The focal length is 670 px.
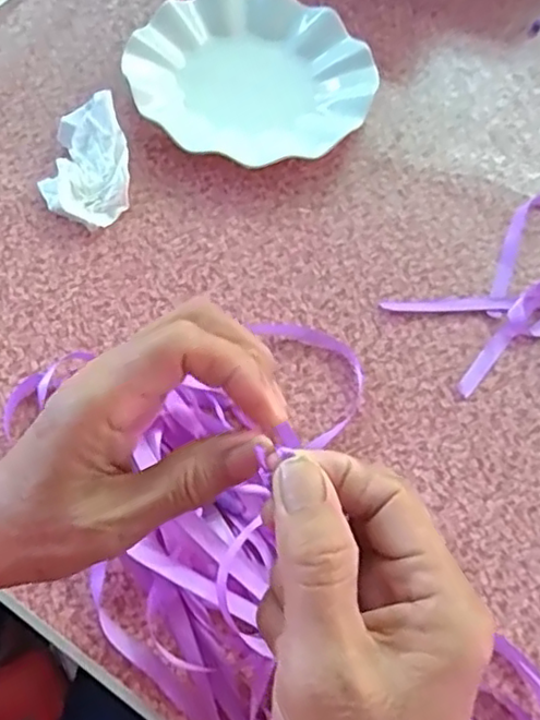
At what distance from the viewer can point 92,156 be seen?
45.7 cm

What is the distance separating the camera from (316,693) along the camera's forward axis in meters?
0.20

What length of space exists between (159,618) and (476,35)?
520 mm

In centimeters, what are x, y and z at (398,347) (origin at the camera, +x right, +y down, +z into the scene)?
(8.1, -0.9, 44.0)

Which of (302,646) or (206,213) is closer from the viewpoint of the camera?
(302,646)

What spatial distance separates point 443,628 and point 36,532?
137mm

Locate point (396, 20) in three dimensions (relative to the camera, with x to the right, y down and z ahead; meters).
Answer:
(0.108, -0.293, 0.570)

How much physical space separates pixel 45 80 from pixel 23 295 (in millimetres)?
196

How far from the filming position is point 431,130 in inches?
20.59

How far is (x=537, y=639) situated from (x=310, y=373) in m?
0.18

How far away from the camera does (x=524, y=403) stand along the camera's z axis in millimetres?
437

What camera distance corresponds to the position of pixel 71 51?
1.683ft

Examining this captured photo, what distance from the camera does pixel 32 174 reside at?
459 mm

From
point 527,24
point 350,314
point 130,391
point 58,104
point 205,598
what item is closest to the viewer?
point 130,391

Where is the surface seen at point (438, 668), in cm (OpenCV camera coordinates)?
(4.7, 8.7, 20.6)

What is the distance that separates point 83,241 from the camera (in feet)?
1.45

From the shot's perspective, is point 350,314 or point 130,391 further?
point 350,314

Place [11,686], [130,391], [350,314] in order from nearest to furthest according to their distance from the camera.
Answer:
[130,391], [350,314], [11,686]

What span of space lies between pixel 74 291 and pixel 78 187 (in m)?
0.08

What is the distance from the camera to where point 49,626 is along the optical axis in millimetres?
340

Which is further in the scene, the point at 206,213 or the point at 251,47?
the point at 251,47

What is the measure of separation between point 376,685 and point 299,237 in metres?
0.32

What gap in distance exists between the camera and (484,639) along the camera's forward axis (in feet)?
0.70
